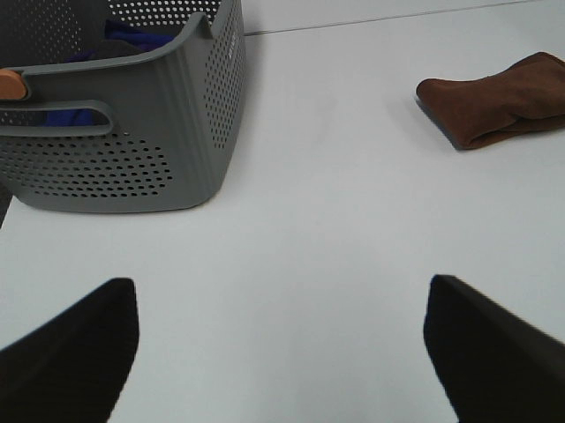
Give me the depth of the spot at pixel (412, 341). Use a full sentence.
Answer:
The distance between the lens and the spot at pixel (412, 341) is 0.363 metres.
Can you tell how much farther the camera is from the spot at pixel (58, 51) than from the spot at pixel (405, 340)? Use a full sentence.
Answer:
The spot at pixel (58, 51) is more remote from the camera than the spot at pixel (405, 340) by 0.204 metres.
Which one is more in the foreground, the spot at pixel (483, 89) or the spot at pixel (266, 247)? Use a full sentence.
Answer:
Of the spot at pixel (266, 247) and the spot at pixel (483, 89), the one nearer the lens is the spot at pixel (266, 247).
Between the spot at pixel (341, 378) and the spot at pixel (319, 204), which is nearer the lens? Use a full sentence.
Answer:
Comparing the spot at pixel (319, 204) with the spot at pixel (341, 378), the nearer to the camera is the spot at pixel (341, 378).
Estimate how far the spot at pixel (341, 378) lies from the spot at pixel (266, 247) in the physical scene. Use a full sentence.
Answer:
The spot at pixel (266, 247) and the spot at pixel (341, 378) sit about 0.142 metres from each other.
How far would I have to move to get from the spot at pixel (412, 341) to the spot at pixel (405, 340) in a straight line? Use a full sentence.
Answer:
Between the spot at pixel (412, 341) and the spot at pixel (405, 340), the distance is 0.006 metres.
